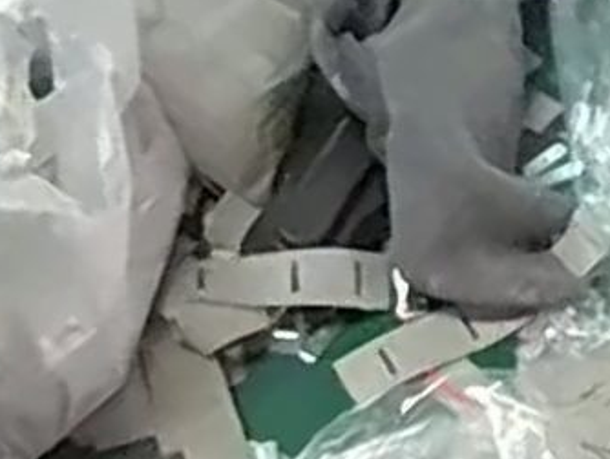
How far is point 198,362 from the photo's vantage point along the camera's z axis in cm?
57.2

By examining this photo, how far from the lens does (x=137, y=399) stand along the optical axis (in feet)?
1.858

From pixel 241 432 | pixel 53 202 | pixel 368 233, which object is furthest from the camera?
pixel 368 233

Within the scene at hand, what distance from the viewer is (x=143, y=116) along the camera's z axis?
22.47 inches

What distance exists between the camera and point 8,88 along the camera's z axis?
0.505 m

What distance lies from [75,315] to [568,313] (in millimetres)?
213

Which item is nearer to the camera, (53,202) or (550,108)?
(53,202)

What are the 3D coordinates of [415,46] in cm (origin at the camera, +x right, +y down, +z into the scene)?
(4.7, -7.8, 56.8)

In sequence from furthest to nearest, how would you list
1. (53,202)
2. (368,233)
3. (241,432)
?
(368,233), (241,432), (53,202)

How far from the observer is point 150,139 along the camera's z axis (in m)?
0.577

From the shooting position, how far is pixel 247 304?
22.58 inches

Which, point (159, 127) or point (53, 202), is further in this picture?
point (159, 127)

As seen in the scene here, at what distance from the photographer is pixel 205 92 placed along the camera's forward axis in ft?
1.924

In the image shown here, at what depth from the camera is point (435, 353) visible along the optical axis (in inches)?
22.94

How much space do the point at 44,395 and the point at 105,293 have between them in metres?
0.045

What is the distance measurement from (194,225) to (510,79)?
0.513ft

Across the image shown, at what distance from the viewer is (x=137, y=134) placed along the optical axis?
57.0 cm

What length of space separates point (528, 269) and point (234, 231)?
0.139 metres

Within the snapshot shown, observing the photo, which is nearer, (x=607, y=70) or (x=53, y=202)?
(x=53, y=202)

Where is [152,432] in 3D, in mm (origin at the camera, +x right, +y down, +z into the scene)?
(-62, 83, 557)

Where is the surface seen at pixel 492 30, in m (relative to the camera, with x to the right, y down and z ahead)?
(0.083, -0.089, 0.591)

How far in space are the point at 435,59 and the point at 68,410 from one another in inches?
8.24

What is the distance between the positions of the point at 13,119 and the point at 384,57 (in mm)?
158
